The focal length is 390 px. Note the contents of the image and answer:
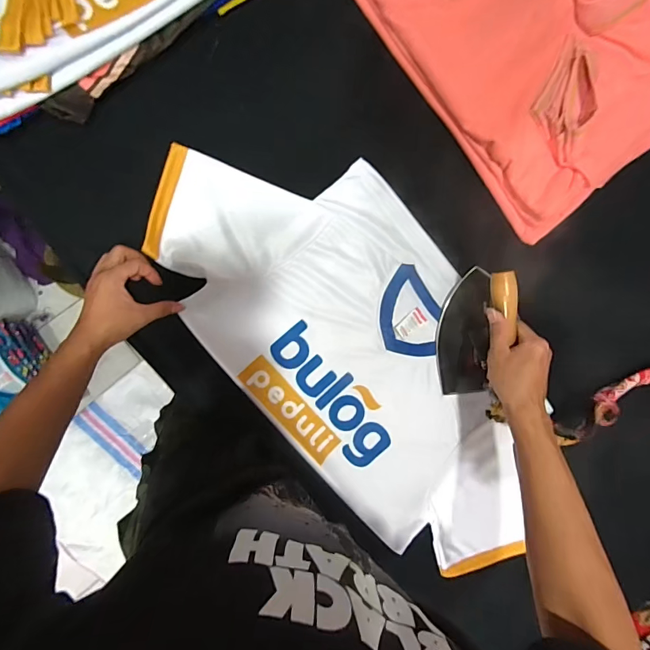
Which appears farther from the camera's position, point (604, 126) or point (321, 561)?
point (604, 126)

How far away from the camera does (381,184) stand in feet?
1.99

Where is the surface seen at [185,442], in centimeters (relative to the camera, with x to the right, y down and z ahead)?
(-21.0, 17.6, 59.3)

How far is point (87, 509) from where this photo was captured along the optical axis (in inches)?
50.51

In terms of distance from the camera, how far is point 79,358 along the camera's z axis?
45.9 cm

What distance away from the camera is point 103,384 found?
4.381 ft

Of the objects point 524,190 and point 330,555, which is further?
point 524,190

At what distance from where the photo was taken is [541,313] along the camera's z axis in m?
0.67

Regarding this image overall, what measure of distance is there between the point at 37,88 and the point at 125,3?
0.487 ft

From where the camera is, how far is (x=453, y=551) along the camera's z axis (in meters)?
0.65

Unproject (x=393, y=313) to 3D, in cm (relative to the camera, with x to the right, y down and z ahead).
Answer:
(10.7, -1.9, 62.0)

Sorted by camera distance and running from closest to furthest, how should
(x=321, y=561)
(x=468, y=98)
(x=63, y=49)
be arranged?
1. (x=321, y=561)
2. (x=63, y=49)
3. (x=468, y=98)

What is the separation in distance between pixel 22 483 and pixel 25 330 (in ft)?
3.29

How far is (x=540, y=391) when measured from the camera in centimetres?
48.3

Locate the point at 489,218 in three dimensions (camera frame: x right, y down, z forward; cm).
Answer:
(27.5, -17.8, 65.7)

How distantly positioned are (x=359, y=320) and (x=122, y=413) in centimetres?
102.1

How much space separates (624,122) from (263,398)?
27.97 inches

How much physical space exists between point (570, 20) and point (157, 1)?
0.59m

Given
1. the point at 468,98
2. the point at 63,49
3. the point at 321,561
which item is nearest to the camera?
the point at 321,561

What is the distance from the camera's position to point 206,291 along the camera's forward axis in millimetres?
569

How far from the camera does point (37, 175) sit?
1.864 ft

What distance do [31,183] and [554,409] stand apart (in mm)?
877
